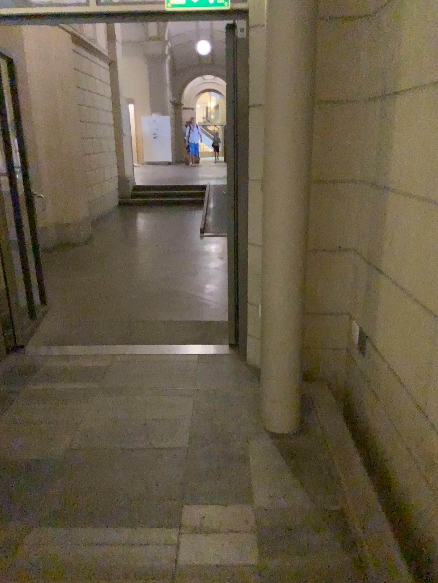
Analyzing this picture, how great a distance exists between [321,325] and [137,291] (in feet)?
7.41

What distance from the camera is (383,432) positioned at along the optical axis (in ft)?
7.45

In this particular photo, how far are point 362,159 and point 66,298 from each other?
3093 millimetres

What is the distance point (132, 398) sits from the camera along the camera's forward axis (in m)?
2.86

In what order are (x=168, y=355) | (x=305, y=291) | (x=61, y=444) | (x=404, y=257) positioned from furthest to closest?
(x=168, y=355), (x=305, y=291), (x=61, y=444), (x=404, y=257)

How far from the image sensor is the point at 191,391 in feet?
9.62

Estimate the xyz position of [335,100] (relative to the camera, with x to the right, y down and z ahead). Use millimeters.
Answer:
(629, -993, 2594)

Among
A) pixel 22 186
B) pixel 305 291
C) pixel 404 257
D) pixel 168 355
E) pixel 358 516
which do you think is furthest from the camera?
pixel 22 186

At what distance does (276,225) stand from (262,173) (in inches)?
24.0

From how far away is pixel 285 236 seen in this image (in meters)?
2.21

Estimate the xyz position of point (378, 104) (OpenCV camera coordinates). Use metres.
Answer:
(0.78, -0.88, 2.34)

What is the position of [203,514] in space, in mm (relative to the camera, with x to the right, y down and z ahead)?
(-61, 939, 1976)

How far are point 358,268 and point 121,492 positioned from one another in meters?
1.65

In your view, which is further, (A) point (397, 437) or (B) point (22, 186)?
(B) point (22, 186)

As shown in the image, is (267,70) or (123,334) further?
(123,334)

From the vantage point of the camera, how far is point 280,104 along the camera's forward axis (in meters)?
2.04

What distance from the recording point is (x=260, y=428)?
2.56 m

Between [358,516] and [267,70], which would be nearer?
[358,516]

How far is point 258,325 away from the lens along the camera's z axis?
3.05 meters

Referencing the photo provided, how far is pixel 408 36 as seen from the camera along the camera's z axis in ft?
6.26

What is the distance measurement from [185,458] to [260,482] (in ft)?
1.28

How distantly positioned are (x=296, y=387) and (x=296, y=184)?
1.16m

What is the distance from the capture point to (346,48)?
2486 millimetres
